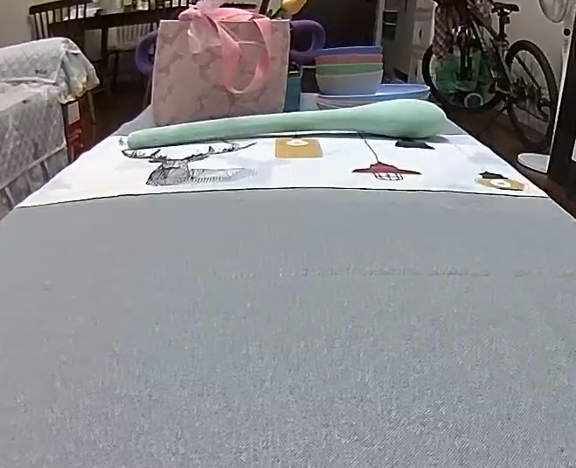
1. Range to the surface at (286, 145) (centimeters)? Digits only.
73.0
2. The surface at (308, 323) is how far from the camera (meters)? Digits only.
0.310
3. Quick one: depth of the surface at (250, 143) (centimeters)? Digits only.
74.0
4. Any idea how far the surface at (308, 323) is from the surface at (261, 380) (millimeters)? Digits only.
59
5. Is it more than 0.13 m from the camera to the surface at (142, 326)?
Yes.
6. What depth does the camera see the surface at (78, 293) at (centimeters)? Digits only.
35.5
